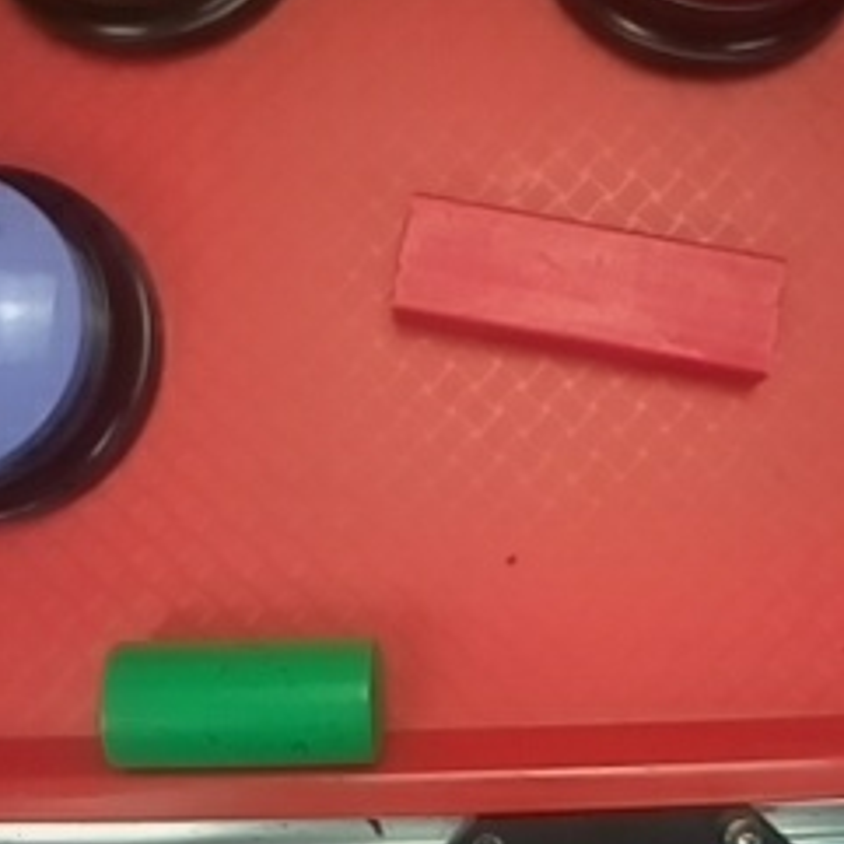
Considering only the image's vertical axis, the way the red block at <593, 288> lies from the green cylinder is up.
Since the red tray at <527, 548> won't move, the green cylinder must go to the right in the image to meet it.
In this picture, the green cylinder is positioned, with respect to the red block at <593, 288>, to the left.
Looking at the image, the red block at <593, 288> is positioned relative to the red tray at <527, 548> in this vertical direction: up.
